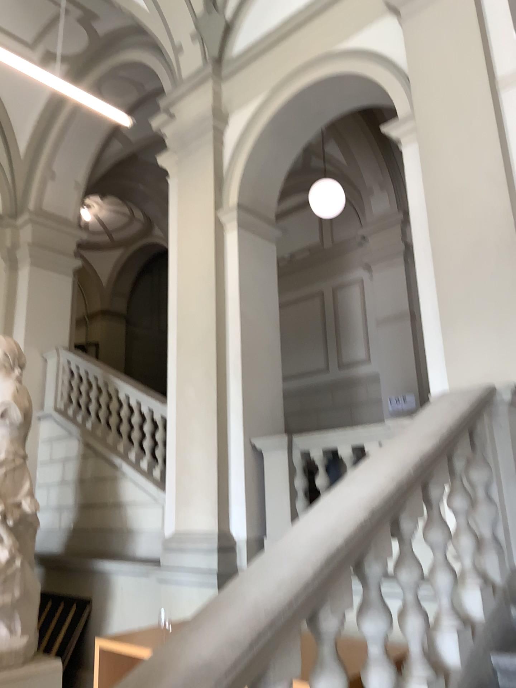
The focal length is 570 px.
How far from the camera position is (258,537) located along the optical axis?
4.79m

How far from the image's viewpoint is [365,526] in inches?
79.7

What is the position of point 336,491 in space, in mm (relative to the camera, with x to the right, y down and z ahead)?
(278, 545, 2016)

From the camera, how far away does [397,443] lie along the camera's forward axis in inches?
92.6

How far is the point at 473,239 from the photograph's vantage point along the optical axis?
12.0 feet

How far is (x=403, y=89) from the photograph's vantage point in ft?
14.4

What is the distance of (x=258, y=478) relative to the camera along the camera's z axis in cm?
491

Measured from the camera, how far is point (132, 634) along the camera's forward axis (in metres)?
3.21

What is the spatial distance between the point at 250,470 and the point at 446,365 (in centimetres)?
201

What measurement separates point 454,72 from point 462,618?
11.3ft

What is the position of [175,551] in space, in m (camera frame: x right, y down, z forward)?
(-0.69, 1.79, 4.80)

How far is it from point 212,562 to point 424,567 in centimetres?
265

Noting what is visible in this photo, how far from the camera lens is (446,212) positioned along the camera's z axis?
384 centimetres

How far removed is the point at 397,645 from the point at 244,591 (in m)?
1.76

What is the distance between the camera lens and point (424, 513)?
238 centimetres

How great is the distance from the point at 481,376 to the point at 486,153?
1454 mm

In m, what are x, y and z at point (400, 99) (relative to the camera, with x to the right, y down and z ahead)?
(1.10, -1.82, 4.39)
